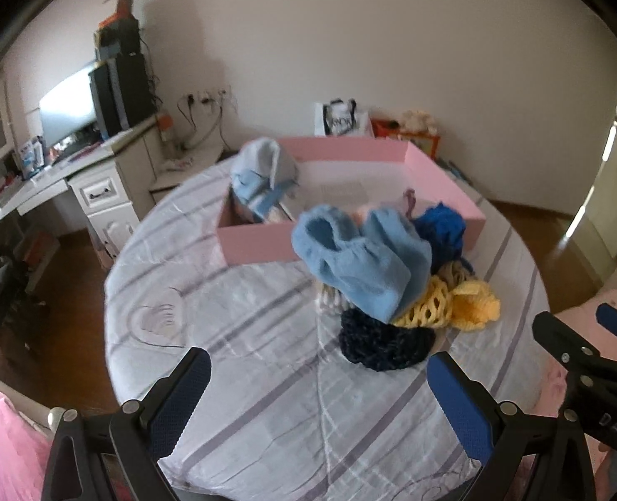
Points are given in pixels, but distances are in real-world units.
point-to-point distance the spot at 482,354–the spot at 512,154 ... 209 cm
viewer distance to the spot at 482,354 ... 20 cm
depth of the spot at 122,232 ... 110 cm
